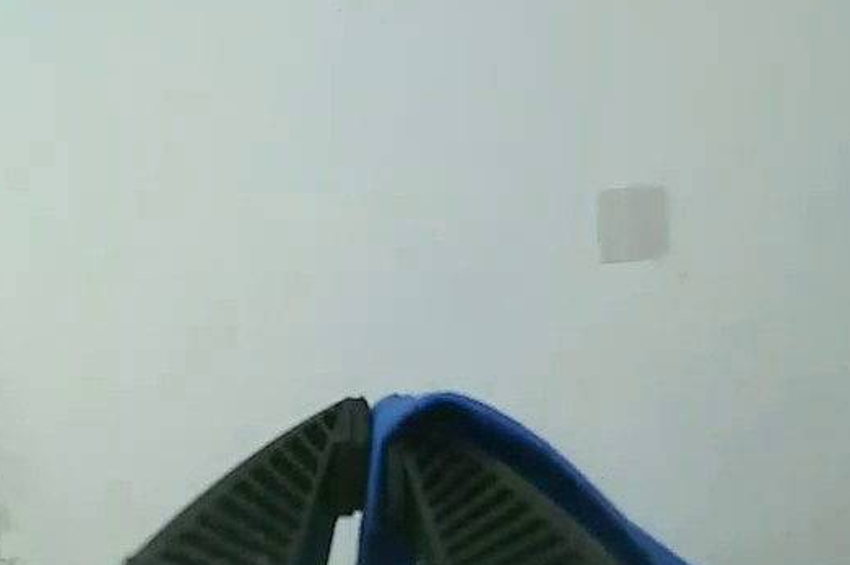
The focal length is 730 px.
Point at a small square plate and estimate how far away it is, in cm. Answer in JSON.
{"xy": [631, 224], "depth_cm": 59.0}
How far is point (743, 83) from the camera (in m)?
0.58
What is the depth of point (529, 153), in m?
0.57
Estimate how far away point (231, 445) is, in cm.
59.2
